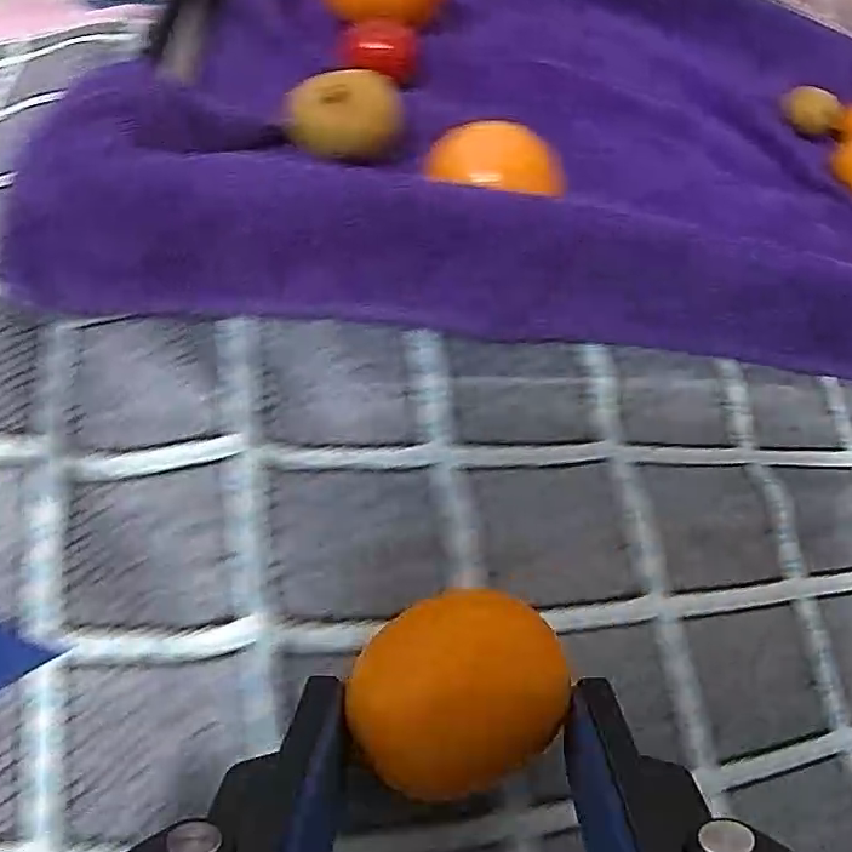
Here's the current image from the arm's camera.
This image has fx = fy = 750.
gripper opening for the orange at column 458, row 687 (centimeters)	3
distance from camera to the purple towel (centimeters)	17
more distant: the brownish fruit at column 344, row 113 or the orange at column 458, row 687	brownish fruit
